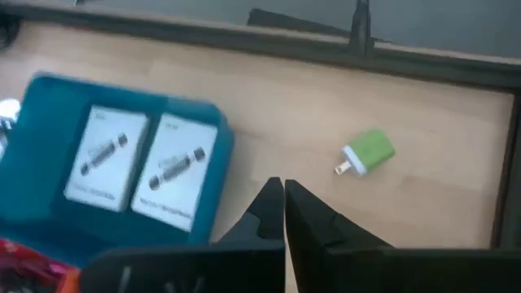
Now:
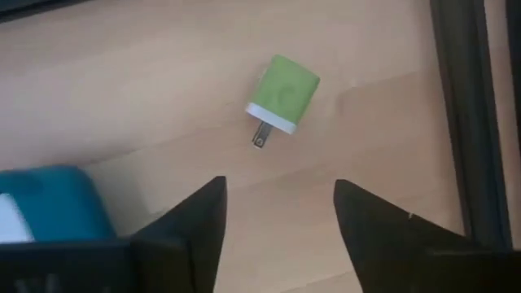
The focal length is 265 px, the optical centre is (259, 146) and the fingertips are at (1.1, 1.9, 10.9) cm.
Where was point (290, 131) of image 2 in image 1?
[361, 173]
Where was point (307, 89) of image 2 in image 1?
[383, 155]
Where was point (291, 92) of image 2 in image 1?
[374, 150]
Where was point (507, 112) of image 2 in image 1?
out of view
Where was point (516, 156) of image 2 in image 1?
out of view
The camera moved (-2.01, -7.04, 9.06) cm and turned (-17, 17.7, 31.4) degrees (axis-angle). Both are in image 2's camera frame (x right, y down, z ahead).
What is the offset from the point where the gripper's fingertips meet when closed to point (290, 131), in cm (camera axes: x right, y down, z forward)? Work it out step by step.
Match in image 1: (361, 173)
Lens distortion: small
With the camera's turn undone = (361, 173) rotated by (17, -17.7, -31.4) degrees = (258, 63)
Shift in y = 63 - 131 = -68 px
Pixels from centre = 63 - 146 = -83 px
Depth = (focal length * move down - pixels from centre * move ahead) / shift = (265 * (-7.04) - (-83) * 9.06) / (-68) = (-1865.6 - (-751.98)) / (-68) = -1113.62 / (-68) = 16.4 cm
Right of the camera = (x - centre x) * depth / focal length = (290 - 259) * 16.4 / 265 = 1.9 cm
Down from the camera = (y - centre y) * depth / focal length = (131 - 146) * 16.4 / 265 = -0.9 cm
Offset = (right, down, depth) - fingertips = (1.9, -0.9, 16.4) - (1.1, 1.9, 10.9) = (0.8, -2.8, 5.5) cm
Between the fingers? no
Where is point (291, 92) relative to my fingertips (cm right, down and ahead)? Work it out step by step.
Match in image 1: (374, 150)
Lens distortion: small
With the camera's turn undone = (374, 150) rotated by (17, -17.7, -31.4) degrees = (258, 36)
Shift in y = 36 - 92 = -56 px
Pixels from centre = 36 - 146 = -110 px
Depth = (focal length * move down - pixels from centre * move ahead) / shift = (265 * (-7.04) - (-110) * 9.06) / (-56) = (-1865.6 - (-996.6)) / (-56) = -869 / (-56) = 15.5 cm
Right of the camera = (x - centre x) * depth / focal length = (291 - 259) * 15.5 / 265 = 1.9 cm
Down from the camera = (y - centre y) * depth / focal length = (92 - 146) * 15.5 / 265 = -3.2 cm
Offset = (right, down, depth) - fingertips = (1.9, -3.2, 15.5) - (1.1, 1.9, 10.9) = (0.8, -5.1, 4.6) cm
Between the fingers? no
